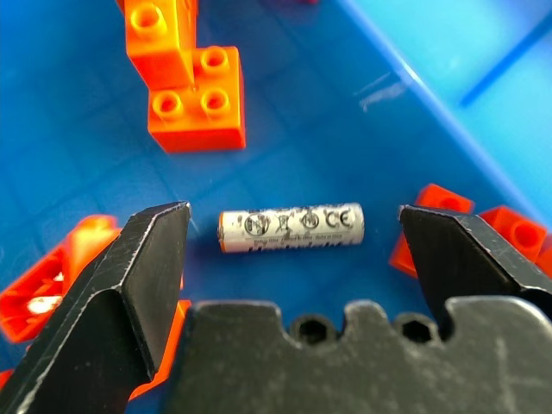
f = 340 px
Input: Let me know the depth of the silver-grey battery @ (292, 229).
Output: Maybe 105 millimetres.
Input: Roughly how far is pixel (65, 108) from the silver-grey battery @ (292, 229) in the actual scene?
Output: Roughly 100 millimetres in a straight line.
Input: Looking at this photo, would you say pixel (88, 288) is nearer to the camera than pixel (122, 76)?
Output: yes
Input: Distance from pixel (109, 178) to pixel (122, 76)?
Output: ~43 millimetres
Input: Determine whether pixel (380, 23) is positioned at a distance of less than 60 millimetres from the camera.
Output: no
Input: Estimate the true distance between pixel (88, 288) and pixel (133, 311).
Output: Roughly 9 millimetres.
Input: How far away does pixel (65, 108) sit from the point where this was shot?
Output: About 130 millimetres from the camera.
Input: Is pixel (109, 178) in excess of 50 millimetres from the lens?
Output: yes
